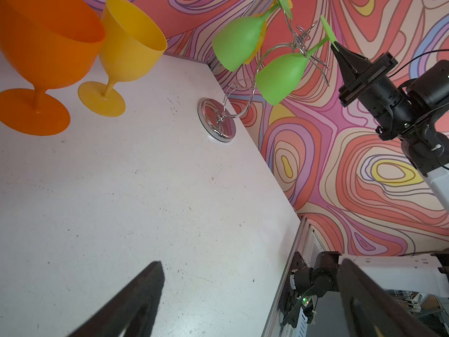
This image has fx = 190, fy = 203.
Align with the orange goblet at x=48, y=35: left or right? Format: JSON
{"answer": "left"}
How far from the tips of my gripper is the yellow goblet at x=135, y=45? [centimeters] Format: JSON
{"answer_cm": 31.1}
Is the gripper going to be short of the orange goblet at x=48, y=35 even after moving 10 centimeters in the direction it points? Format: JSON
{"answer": true}
